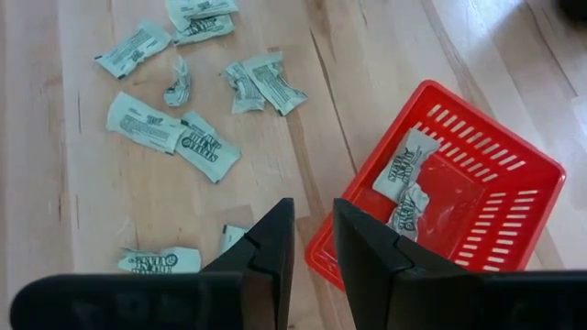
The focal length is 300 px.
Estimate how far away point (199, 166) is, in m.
0.236
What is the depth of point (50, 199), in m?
0.224
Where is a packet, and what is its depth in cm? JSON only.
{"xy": [149, 40], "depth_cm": 26.3}
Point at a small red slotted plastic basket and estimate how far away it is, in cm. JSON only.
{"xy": [490, 180], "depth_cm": 23.7}
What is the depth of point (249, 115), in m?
0.253
